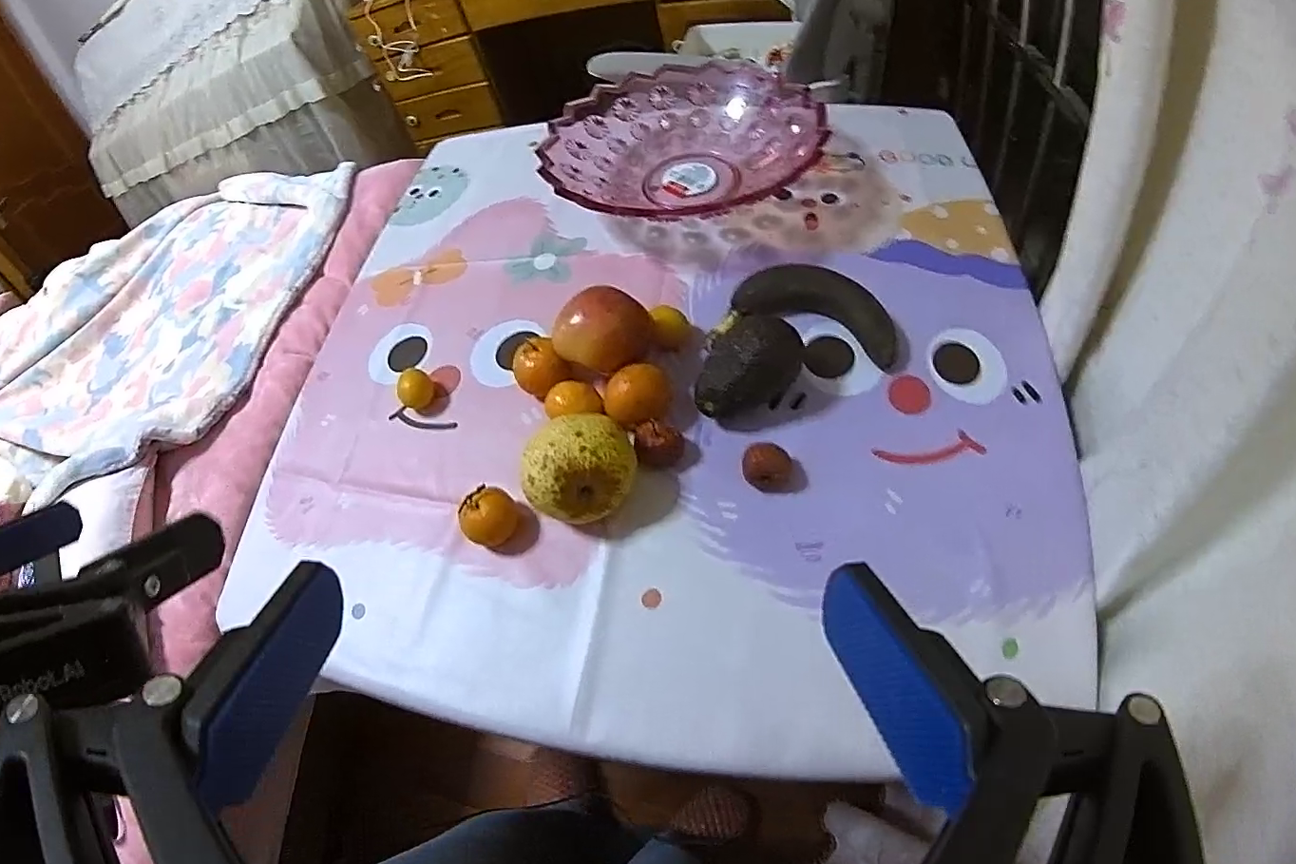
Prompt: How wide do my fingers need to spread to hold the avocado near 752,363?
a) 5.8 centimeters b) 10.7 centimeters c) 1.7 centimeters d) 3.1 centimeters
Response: a)

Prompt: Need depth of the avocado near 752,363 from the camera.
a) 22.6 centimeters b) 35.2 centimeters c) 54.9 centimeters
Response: b)

